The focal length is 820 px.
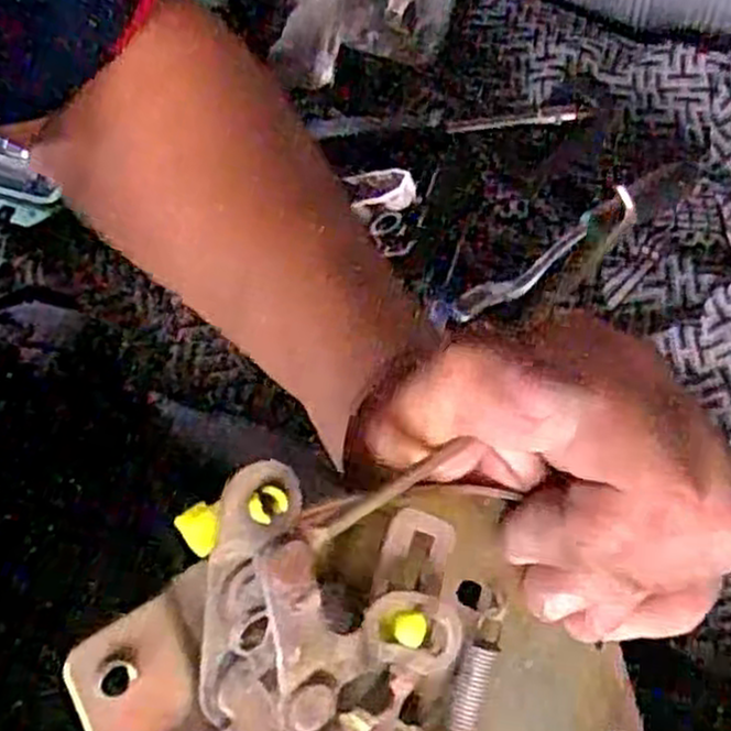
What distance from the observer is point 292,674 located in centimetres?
16.5

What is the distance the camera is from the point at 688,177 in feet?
1.348

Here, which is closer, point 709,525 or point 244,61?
point 709,525

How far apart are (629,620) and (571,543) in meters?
0.049

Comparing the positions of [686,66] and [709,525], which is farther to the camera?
[686,66]

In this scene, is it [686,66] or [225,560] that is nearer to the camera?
[225,560]

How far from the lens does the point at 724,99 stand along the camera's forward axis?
1.326ft

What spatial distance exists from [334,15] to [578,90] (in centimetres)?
16.4

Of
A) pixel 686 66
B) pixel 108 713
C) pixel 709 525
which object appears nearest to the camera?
pixel 108 713

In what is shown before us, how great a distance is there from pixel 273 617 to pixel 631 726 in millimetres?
139

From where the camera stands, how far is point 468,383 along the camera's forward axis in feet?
0.595

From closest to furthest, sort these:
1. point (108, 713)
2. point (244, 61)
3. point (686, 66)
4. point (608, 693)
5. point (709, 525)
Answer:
point (108, 713) → point (709, 525) → point (608, 693) → point (244, 61) → point (686, 66)

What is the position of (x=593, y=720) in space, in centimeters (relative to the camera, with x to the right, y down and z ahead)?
(6.4, 9.5, 23.7)

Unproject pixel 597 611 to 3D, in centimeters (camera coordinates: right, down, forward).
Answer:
(6.1, 6.3, 22.0)

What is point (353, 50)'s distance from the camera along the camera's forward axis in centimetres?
49.8

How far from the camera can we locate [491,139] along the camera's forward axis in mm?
446

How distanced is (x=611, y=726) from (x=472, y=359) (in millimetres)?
127

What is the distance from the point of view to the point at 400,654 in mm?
181

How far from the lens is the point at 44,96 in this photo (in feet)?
1.034

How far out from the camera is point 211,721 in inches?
6.74

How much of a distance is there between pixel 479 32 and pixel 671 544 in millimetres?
388

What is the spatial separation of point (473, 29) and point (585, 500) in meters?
0.386

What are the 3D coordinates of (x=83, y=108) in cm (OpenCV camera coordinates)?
(-10.7, -9.9, 31.7)
